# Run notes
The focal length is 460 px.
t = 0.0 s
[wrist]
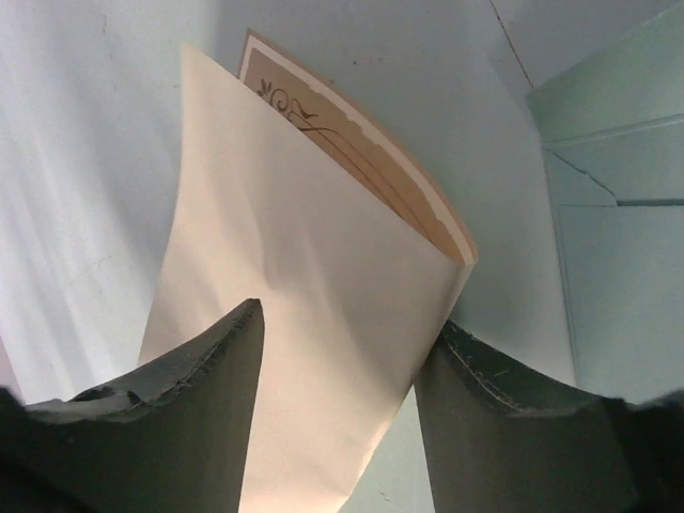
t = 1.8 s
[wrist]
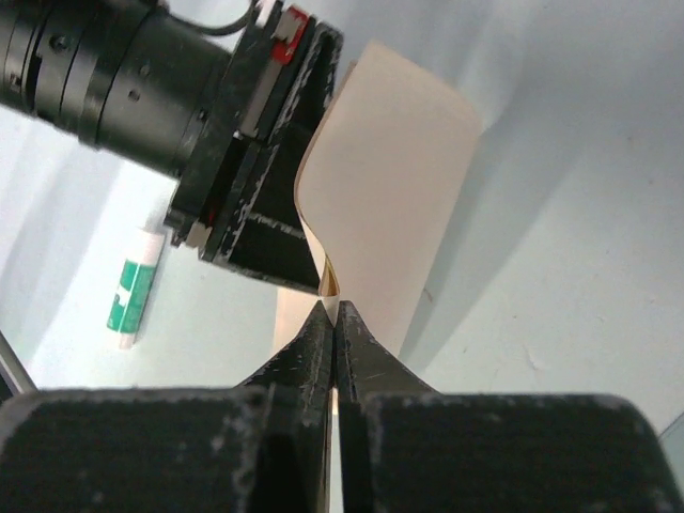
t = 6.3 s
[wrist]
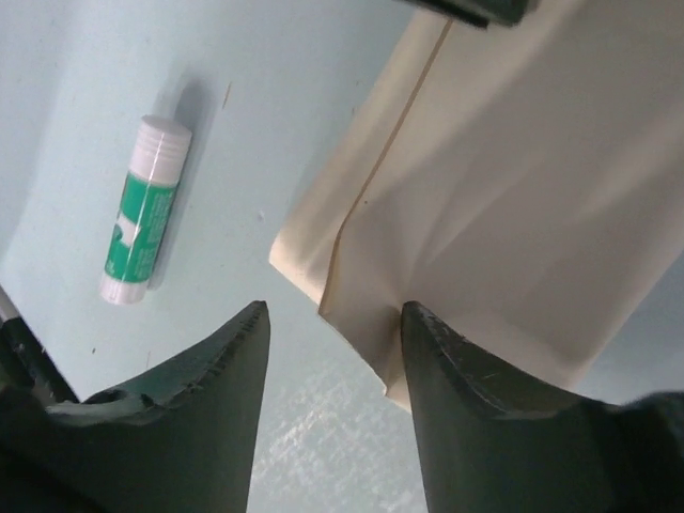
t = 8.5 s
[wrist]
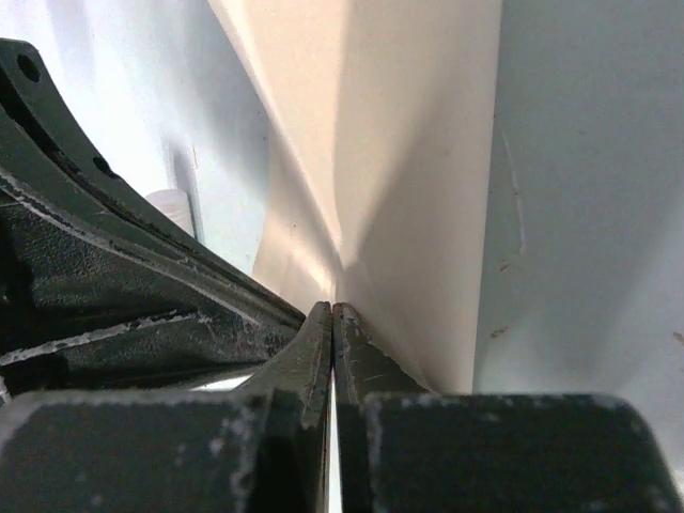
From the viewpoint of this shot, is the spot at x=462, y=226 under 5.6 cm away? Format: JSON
{"value": false}
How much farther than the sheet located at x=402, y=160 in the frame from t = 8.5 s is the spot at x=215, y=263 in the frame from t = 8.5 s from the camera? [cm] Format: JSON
{"value_cm": 2.6}
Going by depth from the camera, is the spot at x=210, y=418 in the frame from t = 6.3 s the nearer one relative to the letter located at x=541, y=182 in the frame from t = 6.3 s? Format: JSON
{"value": true}
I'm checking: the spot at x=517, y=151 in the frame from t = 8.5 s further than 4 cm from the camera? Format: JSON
{"value": true}
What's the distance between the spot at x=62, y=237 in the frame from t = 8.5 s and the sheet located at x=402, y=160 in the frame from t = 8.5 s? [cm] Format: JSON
{"value_cm": 8.7}
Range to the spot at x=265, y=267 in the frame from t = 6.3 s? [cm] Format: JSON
{"value_cm": 17.9}
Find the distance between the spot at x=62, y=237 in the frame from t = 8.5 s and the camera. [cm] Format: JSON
{"value_cm": 11.4}
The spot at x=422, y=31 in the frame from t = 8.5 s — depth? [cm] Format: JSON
{"value_cm": 9.6}
